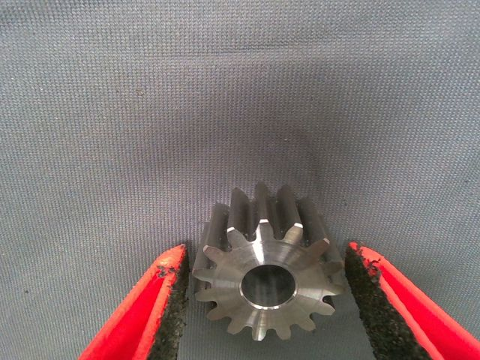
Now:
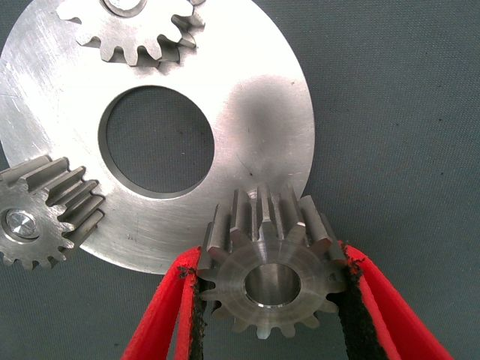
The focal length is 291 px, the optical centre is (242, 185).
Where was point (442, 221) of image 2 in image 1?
out of view
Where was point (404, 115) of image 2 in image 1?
out of view
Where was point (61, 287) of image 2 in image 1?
out of view
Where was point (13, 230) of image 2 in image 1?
out of view
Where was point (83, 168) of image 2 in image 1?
out of view
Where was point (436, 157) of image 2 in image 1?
out of view
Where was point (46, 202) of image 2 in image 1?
out of view
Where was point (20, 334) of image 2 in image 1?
out of view
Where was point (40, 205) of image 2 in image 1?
out of view
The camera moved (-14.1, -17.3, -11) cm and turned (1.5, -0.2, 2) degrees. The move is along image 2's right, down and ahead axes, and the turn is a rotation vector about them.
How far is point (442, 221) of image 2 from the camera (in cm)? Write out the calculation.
Same point in image 1: out of view, so can't triangulate
Depth ≈ 14.0 cm
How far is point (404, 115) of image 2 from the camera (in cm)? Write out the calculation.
Same point in image 1: out of view, so can't triangulate
Depth ≈ 12.2 cm
